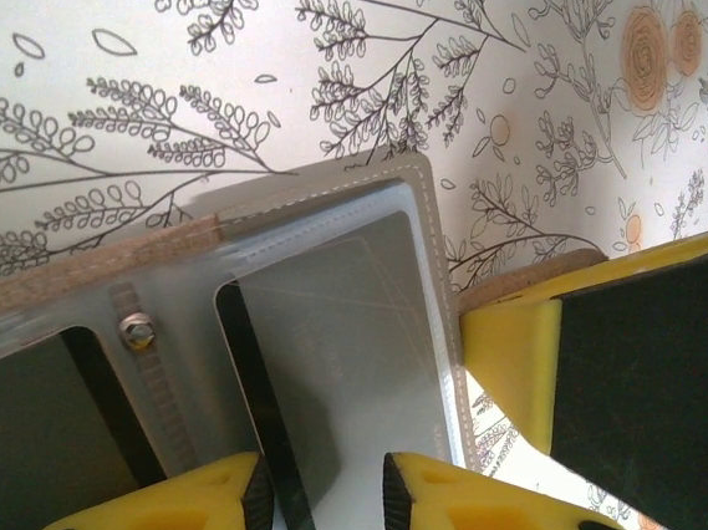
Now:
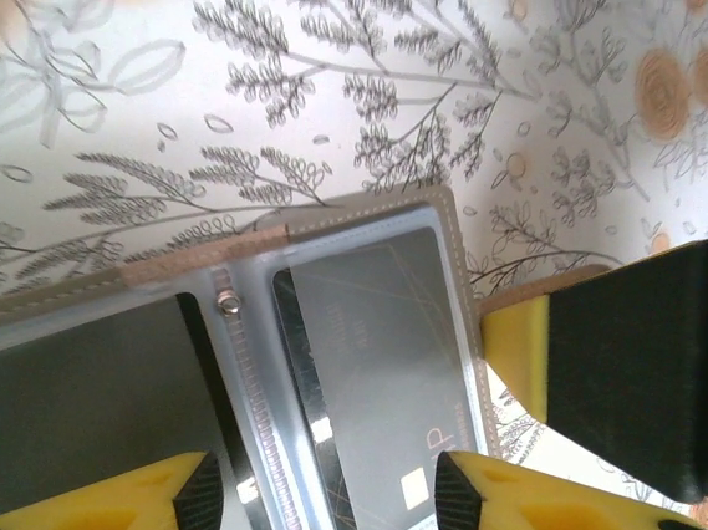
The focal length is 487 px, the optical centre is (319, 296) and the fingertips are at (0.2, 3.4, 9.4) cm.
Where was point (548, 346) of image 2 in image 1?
[554, 360]
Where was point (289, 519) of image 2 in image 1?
out of view
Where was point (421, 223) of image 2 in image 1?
[394, 206]
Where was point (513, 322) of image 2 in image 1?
[506, 327]
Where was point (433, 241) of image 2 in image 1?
[408, 230]
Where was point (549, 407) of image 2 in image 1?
[554, 436]
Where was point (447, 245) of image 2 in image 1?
[423, 232]
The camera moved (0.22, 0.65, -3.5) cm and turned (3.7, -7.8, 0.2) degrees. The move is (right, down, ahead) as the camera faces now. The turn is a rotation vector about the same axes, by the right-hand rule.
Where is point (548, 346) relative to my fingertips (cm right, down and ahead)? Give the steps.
Same point in image 1: (554, 360)
Lens distortion: small
Without the rotation = (554, 360) rotated by (-3.7, 7.8, -0.2) degrees = (646, 398)
Parallax in x = 646 - 548 = 98 px
Pixels from centre = 646 - 319 = 327 px
Depth = (focal length × move right - pixels from centre × move ahead) / parallax = (487 × 0.22 - 327 × (-3.5)) / 98 = (107.14 - (-1144.5)) / 98 = 1251.64 / 98 = 12.8 cm
Right of the camera = (x - centre x) × depth / focal length = (548 - 319) × 12.8 / 487 = 6.0 cm
Down from the camera = (y - centre y) × depth / focal length = (346 - 296) × 12.8 / 487 = 1.3 cm
From the fingertips = (right, down, depth) - fingertips = (6.0, 1.3, 12.8) - (0.2, 3.4, 9.4) = (5.8, -2.1, 3.4) cm
If I closed now, would that point be between the fingertips? no
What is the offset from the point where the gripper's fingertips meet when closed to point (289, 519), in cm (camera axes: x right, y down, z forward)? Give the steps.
Same point in image 1: out of view, so can't triangulate
Depth by eye ≈ 13.0 cm
Right of the camera = (x - centre x) × depth / focal length = (289 - 319) × 13.0 / 487 = -0.8 cm
Down from the camera = (y - centre y) × depth / focal length = (519 - 296) × 13.0 / 487 = 6.0 cm
From the fingertips = (right, down, depth) - fingertips = (-0.8, 6.0, 13.0) - (0.2, 3.4, 9.4) = (-1.0, 2.6, 3.6) cm
If I closed now, would that point be between the fingertips? no
